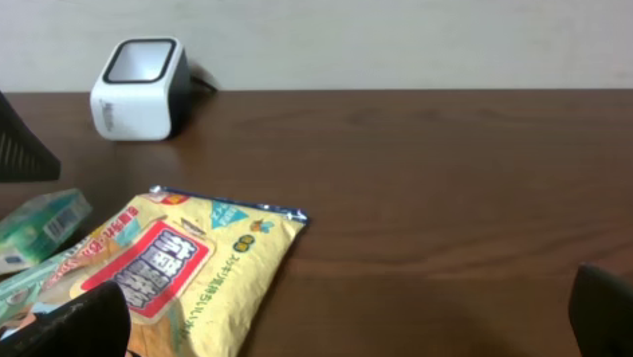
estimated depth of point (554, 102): 543 millimeters
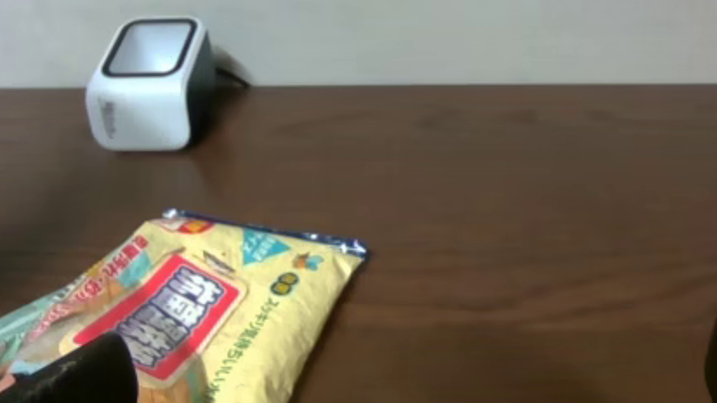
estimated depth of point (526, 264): 354 millimeters
